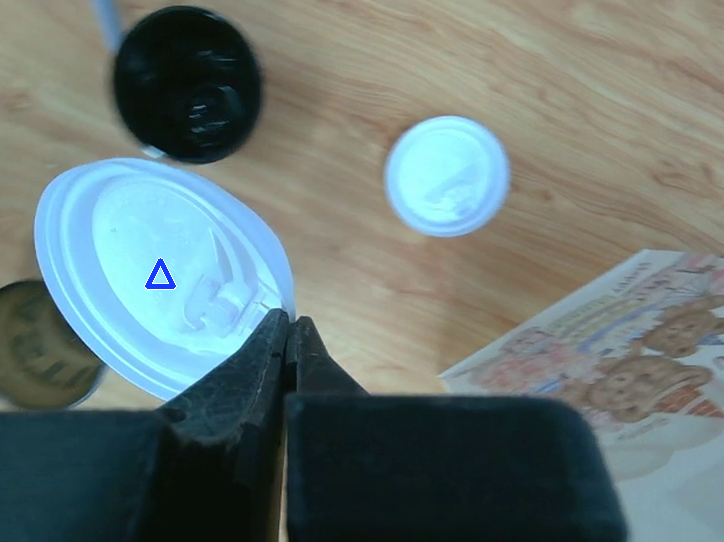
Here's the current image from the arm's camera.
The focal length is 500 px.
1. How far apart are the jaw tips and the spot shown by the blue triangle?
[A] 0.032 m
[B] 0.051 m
[B]
